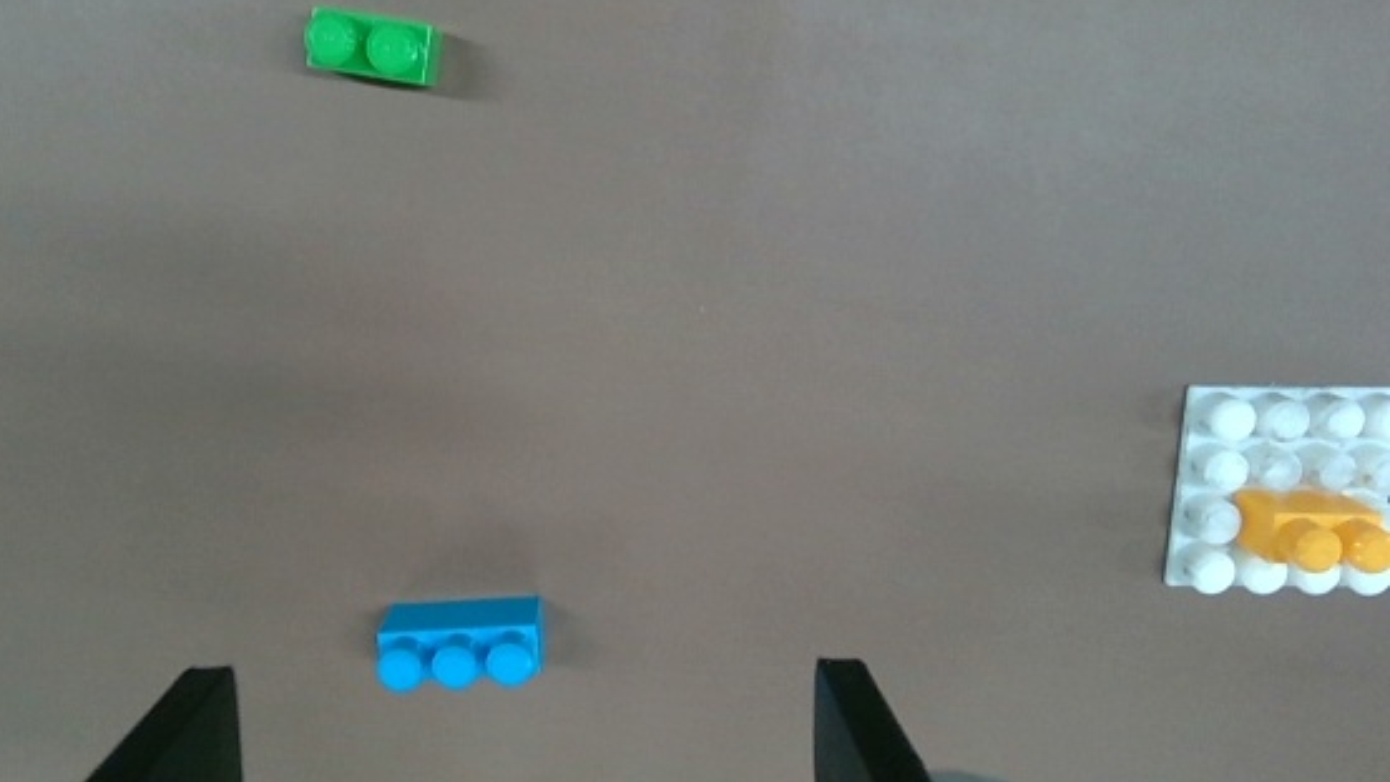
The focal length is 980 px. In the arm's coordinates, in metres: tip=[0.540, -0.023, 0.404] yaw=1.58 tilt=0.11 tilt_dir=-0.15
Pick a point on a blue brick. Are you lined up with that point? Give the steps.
Blue brick: at (448, 642)
Going straight down, the gripper lands at: (588, 278)
Offset right in the image ≈ -0.087 m
Offset up in the image ≈ -0.211 m
Image right, in the arm's axes = (cos(yaw), sin(yaw)) = (cos(1.58), sin(1.58)) = (-0.009, 1.000)
Image up, in the arm's axes = (-sin(yaw), cos(yaw)) = (-1.000, -0.009)
Move = offset right × image right + offset up × image up = -0.087 × (-0.009, 1.000) + (-0.211) × (-1.000, -0.009) = (0.212, -0.085) m
New position = tip + move = (0.540, -0.023) + (0.212, -0.085) = (0.752, -0.108) m
Distance to move = √(0.212² + (-0.085)²) = 0.228 m
Lined up (within 0.02 m)? 0.228 ≥ 0.02, so no
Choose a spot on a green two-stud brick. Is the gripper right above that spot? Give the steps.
Green two-stud brick: at (353, 44)
Going straight down, the gripper lands at: (588, 278)
Offset right in the image ≈ -0.117 m
Offset up in the image ≈ 0.132 m
Image right, in the arm's axes = (cos(yaw), sin(yaw)) = (cos(1.58), sin(1.58)) = (-0.009, 1.000)
Image up, in the arm's axes = (-sin(yaw), cos(yaw)) = (-1.000, -0.009)
Move = offset right × image right + offset up × image up = -0.117 × (-0.009, 1.000) + 0.132 × (-1.000, -0.009) = (-0.131, -0.118) m
New position = tip + move = (0.540, -0.023) + (-0.131, -0.118) = (0.409, -0.141) m
Distance to move = √((-0.131)² + (-0.118)²) = 0.176 m
Lined up (within 0.02 m)? 0.176 ≥ 0.02, so no
